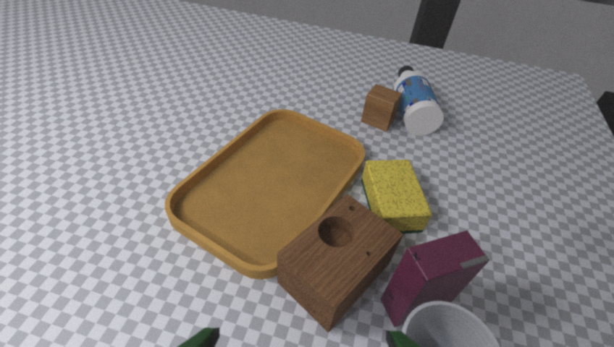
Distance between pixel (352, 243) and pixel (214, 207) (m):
0.20
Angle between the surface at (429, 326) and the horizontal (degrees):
82
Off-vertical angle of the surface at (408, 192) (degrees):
90
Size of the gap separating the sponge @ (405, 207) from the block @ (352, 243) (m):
0.02
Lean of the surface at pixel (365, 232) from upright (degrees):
90
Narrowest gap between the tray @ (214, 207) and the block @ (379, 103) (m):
0.07
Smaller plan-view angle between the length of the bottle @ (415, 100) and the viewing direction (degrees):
4
